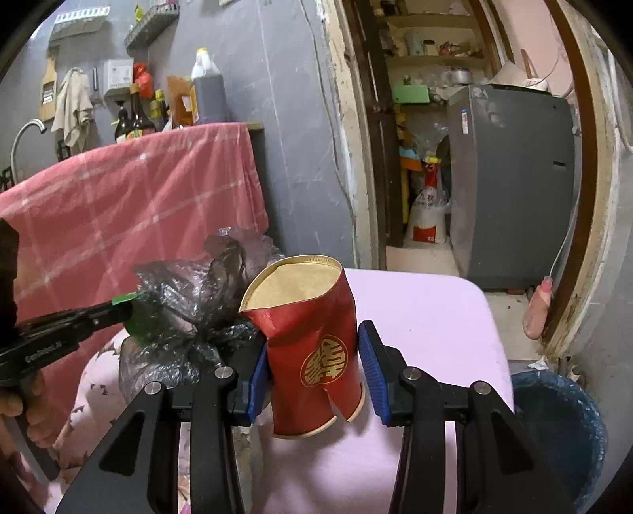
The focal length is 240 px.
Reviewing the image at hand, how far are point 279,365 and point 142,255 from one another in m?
0.34

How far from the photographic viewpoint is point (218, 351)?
0.12 meters

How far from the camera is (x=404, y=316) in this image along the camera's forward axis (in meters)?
0.23

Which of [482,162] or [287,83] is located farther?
[482,162]

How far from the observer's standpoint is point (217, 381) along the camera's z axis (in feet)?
0.23

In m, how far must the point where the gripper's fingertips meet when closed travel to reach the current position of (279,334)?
0.04

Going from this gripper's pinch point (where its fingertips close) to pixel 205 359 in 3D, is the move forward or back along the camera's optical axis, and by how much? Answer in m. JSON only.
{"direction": "back", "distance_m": 0.020}

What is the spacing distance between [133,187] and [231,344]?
319 millimetres

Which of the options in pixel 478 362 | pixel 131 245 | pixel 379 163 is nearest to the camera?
pixel 478 362

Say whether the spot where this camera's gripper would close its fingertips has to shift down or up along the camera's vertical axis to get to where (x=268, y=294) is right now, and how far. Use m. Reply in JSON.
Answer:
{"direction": "up", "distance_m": 0.022}

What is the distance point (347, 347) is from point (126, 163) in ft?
1.25

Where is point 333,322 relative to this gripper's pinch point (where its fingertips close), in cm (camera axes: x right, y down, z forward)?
(0.7, -1.1, -2.8)

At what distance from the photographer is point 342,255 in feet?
2.14

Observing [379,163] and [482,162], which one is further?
[482,162]

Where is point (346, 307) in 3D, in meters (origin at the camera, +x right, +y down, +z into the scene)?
(0.015, 0.020, 0.108)

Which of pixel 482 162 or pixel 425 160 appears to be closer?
pixel 482 162

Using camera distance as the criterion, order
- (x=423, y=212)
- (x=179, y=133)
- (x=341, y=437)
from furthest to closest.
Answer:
1. (x=423, y=212)
2. (x=179, y=133)
3. (x=341, y=437)

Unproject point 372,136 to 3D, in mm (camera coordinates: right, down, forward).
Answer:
(145, -316, 533)

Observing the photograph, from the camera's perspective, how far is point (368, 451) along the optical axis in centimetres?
11.7

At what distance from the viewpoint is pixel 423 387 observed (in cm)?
6.6

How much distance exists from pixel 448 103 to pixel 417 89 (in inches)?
16.91

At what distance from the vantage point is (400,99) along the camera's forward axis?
1.21m

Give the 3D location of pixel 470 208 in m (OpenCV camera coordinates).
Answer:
(0.619, -0.217, 0.802)

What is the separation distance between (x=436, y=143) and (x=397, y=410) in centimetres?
166.9

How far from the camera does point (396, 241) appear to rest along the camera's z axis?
137.5cm

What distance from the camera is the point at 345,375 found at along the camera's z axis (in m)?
0.11

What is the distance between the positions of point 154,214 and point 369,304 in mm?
342
